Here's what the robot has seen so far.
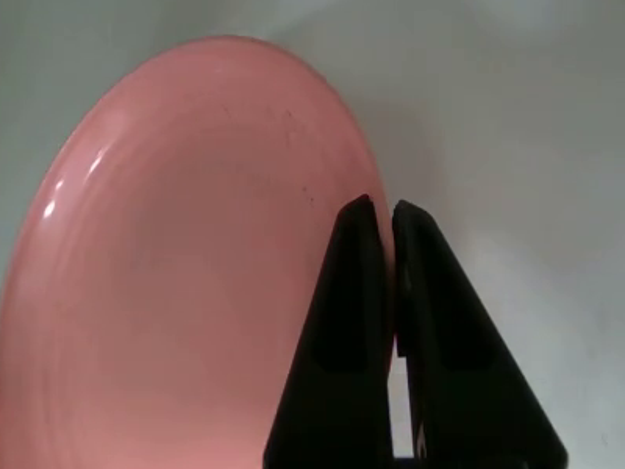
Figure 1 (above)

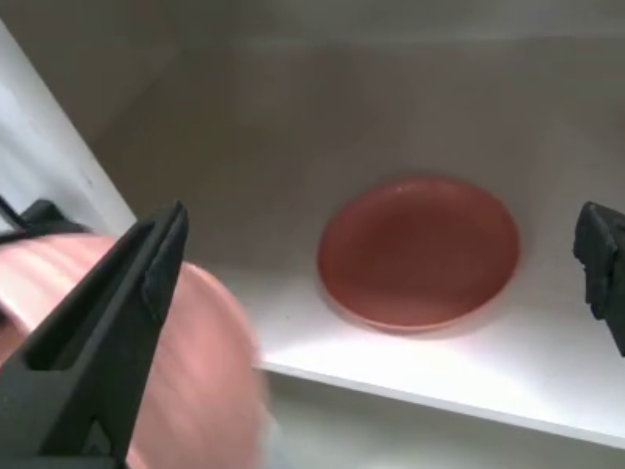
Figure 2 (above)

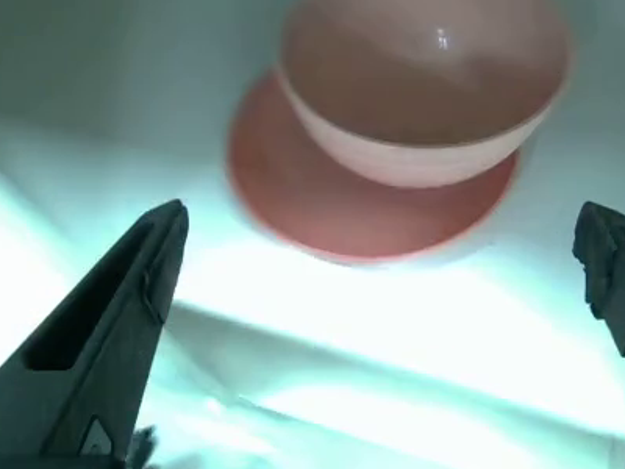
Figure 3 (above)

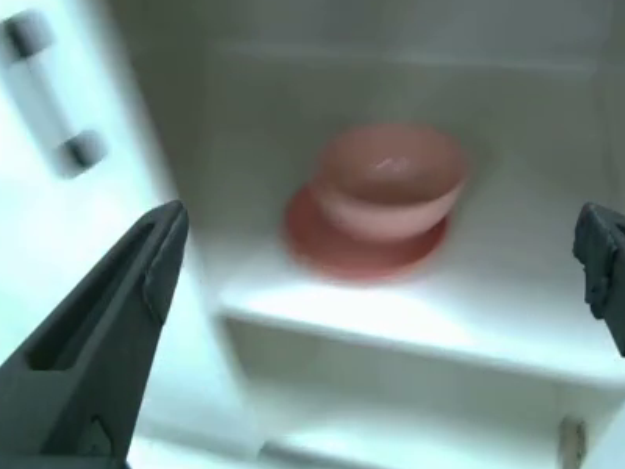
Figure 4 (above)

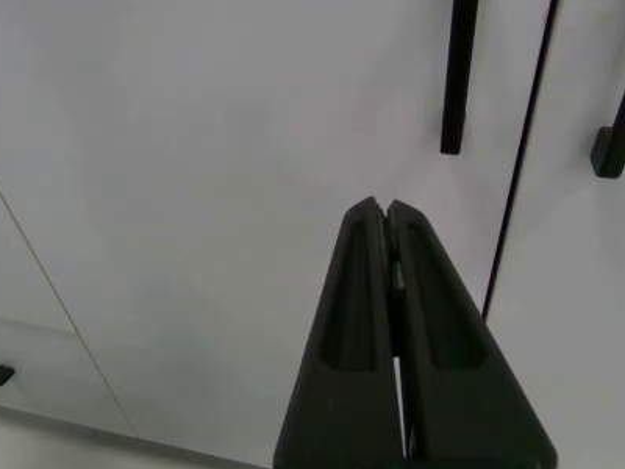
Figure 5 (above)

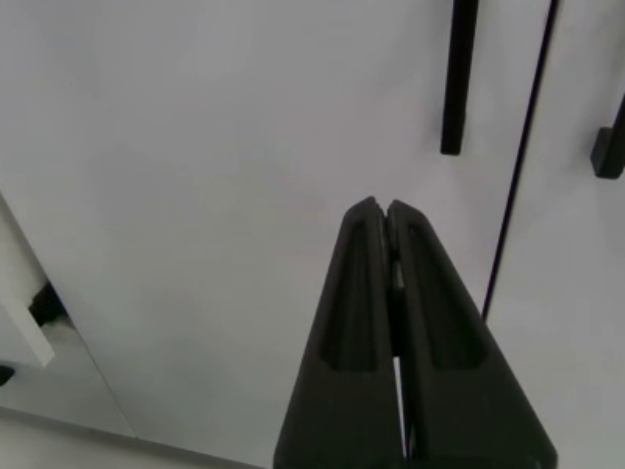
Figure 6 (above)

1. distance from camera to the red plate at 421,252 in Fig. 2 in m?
0.39
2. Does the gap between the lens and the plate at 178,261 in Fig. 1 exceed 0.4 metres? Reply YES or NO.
NO
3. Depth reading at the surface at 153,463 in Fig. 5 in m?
0.71
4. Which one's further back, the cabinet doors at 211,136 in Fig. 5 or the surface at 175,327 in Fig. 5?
surface at 175,327 in Fig. 5
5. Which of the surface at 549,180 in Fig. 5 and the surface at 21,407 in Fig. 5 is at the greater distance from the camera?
surface at 21,407 in Fig. 5
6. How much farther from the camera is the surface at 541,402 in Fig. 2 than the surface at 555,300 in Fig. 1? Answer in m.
0.17
